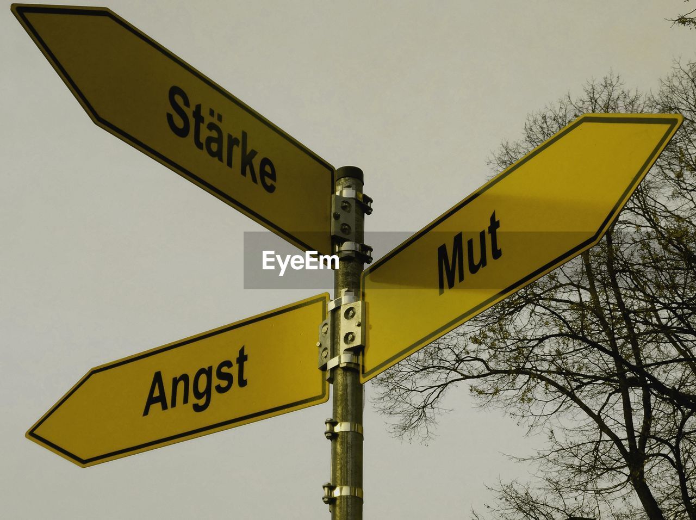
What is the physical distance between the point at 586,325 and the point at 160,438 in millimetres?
8526

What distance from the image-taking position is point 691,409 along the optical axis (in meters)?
9.37

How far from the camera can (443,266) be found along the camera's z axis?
8.24 feet

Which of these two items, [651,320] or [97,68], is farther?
[651,320]

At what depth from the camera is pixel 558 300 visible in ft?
36.4

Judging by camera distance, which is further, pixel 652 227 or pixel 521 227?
pixel 652 227

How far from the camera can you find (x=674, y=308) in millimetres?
9938

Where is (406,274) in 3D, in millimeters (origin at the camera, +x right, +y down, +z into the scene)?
(175, 44, 2576)

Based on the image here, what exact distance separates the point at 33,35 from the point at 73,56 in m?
0.12

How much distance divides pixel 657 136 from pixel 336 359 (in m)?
1.07

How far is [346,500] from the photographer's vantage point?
7.66ft

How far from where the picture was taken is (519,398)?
415 inches

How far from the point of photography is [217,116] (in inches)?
109

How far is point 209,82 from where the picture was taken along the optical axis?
2.80 meters

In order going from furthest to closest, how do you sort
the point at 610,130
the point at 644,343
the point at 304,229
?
the point at 644,343
the point at 304,229
the point at 610,130

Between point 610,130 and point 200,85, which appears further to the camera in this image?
point 200,85

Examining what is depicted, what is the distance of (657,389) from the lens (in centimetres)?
967

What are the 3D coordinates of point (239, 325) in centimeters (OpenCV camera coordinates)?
(-36, 22, 289)

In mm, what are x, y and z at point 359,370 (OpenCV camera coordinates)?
(32, 318, 2496)

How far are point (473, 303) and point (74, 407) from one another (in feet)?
5.25

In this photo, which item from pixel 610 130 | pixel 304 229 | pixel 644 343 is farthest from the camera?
pixel 644 343

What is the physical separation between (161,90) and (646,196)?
365 inches

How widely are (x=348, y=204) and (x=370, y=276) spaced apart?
0.30 metres
